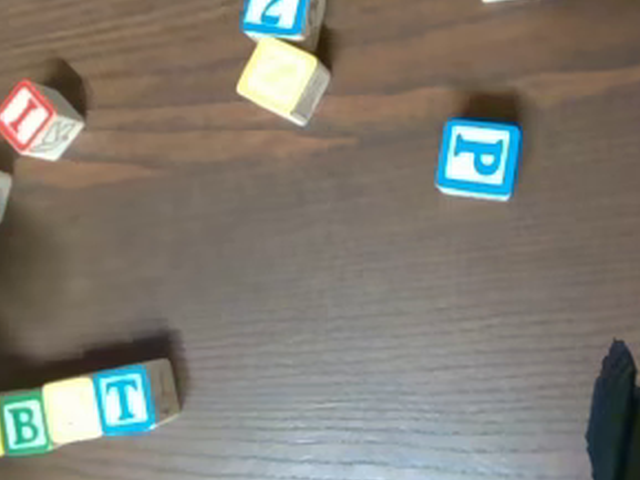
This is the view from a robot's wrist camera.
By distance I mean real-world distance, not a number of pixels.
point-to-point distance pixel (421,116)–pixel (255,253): 10.4 cm
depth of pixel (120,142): 38.1 cm
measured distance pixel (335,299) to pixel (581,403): 11.3 cm
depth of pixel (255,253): 36.2 cm
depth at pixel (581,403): 32.6 cm
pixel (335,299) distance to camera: 35.2 cm
